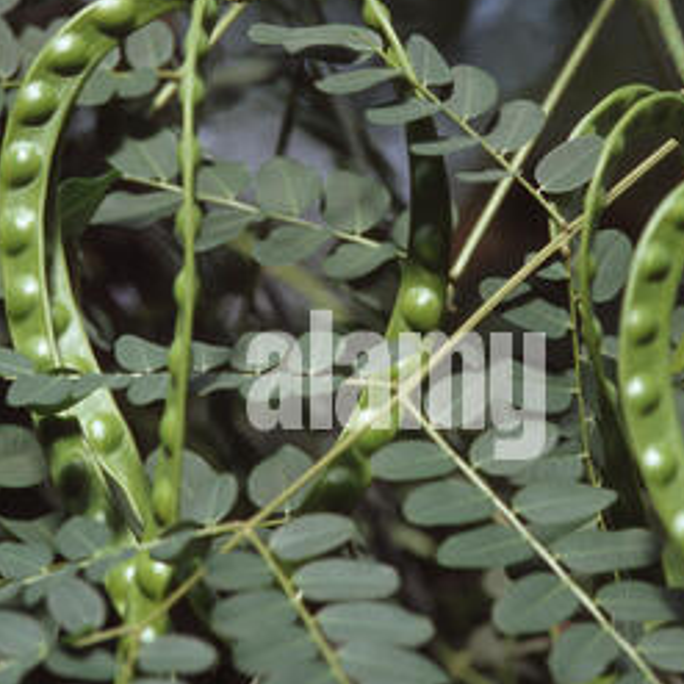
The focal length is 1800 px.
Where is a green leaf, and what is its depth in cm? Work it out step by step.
Position in the image: (317, 37)
Edges: (250, 34), (380, 40)
Size in pixels = √((380 − 250)² + (40 − 34)²) = 130 px
True size ≈ 3.6 cm
Distance from the camera = focal length × true size ÷ size in pixels = 1800 × 3.6 ÷ 130 = 49.8 cm
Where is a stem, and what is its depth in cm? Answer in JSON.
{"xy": [499, 297], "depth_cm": 47.3}
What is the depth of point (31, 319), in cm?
49.0
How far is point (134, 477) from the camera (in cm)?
48.0
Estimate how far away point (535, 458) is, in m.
0.477
